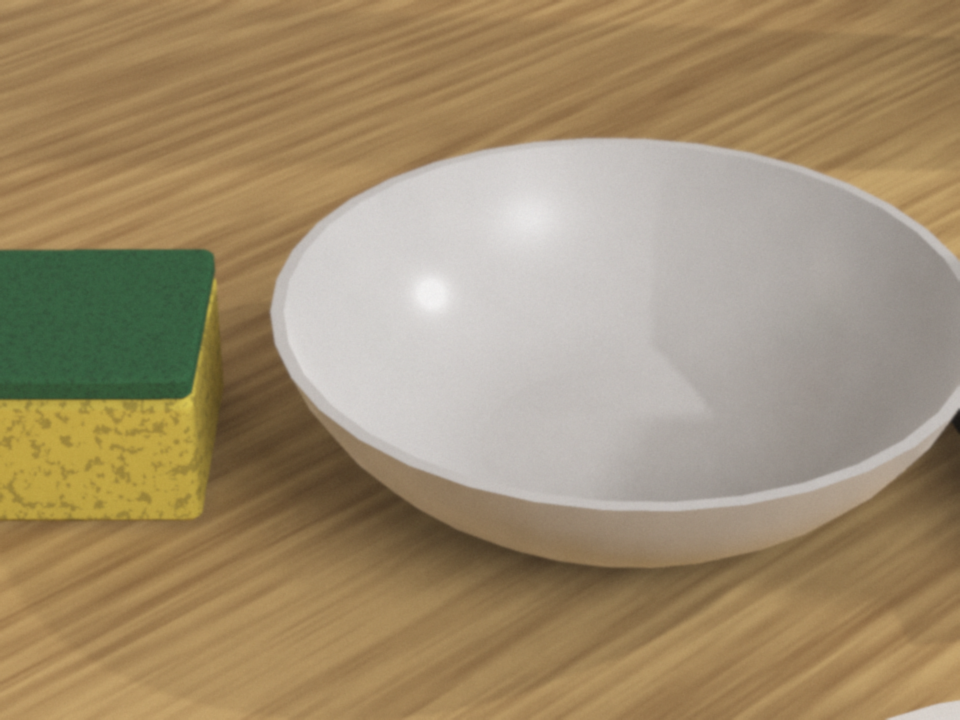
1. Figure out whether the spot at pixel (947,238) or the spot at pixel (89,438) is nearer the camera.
the spot at pixel (89,438)
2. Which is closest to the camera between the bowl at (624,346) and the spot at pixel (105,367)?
the spot at pixel (105,367)
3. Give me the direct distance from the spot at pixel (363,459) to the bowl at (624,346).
about 11.5 cm
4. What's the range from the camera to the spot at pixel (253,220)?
about 62.0 cm
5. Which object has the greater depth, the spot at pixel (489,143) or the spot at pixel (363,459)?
the spot at pixel (489,143)
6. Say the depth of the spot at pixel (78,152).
about 65.5 cm
